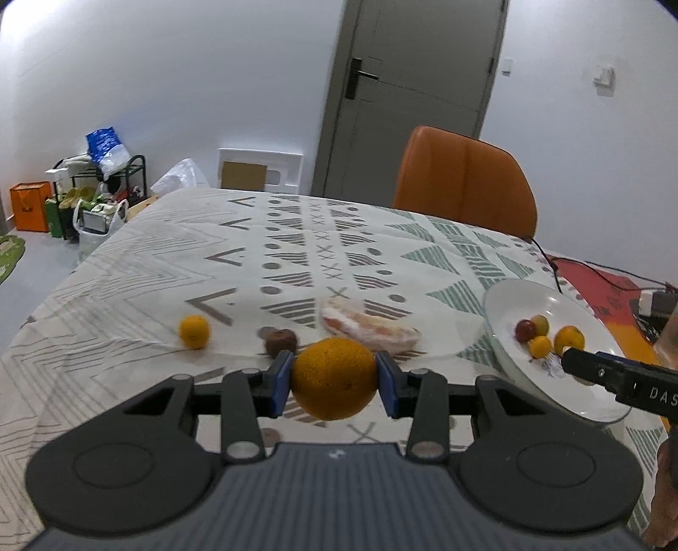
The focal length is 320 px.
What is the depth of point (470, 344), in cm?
27.6
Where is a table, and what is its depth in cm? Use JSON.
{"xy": [148, 271], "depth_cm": 28.0}
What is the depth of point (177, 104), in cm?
134.4
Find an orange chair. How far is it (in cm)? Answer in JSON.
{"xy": [462, 182], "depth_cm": 78.7}
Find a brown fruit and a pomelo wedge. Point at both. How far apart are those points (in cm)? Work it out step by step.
Brown fruit: at (279, 341), depth ≈ 22.3 cm
Pomelo wedge: at (368, 326), depth ≈ 25.2 cm
Difference in the image plane ≈ 6.7 cm
Depth difference = 25.2 − 22.3 = 2.9 cm
Distance = √(difference in the image plane² + depth difference²) = √(6.7² + 2.9²) = 7.3 cm
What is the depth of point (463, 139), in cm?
78.1
